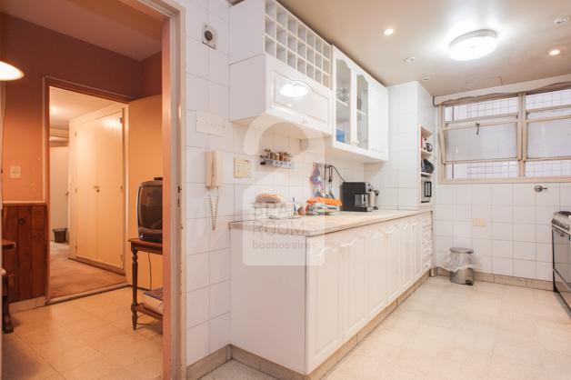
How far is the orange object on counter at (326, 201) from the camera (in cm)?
254.2
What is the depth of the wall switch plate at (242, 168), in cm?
200.4
